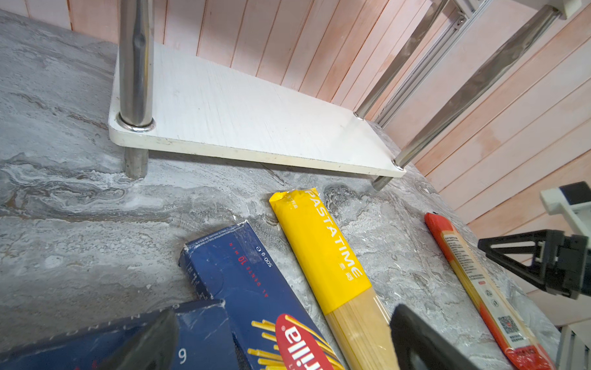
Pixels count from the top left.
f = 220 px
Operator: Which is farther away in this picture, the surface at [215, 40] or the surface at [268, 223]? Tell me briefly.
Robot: The surface at [215, 40], I'd say.
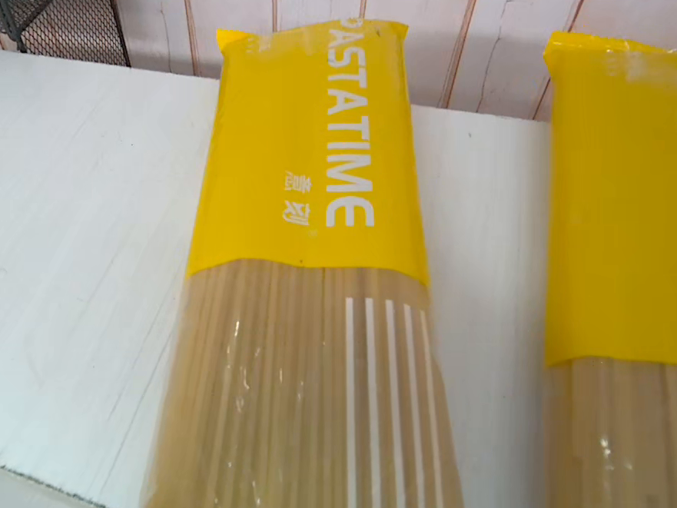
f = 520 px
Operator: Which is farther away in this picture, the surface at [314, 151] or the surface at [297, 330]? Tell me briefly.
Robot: The surface at [314, 151], I'd say.
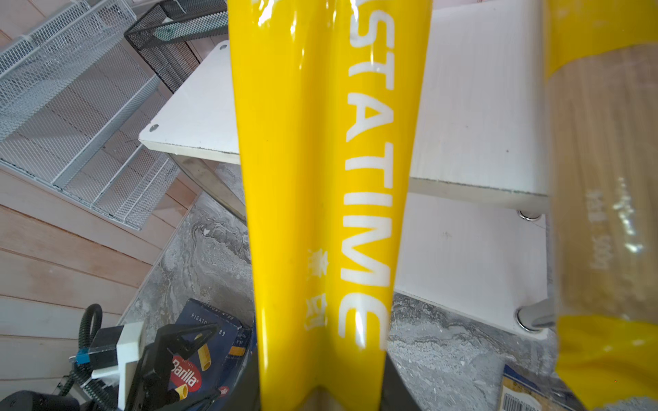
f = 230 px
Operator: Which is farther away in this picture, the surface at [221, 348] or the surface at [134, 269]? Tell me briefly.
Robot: The surface at [134, 269], I'd say.
